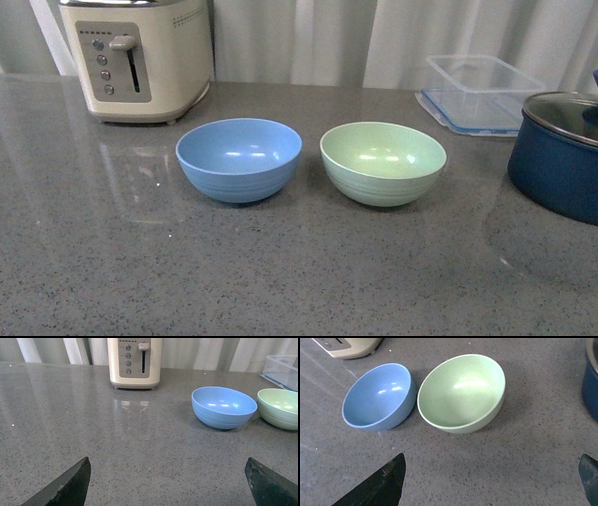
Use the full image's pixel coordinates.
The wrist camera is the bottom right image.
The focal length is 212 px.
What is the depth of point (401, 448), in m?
0.34
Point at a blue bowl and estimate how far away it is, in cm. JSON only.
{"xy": [379, 396], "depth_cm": 40.3}
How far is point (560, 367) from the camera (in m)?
0.34
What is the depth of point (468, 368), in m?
0.35
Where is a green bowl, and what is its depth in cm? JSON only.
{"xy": [461, 393], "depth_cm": 35.4}
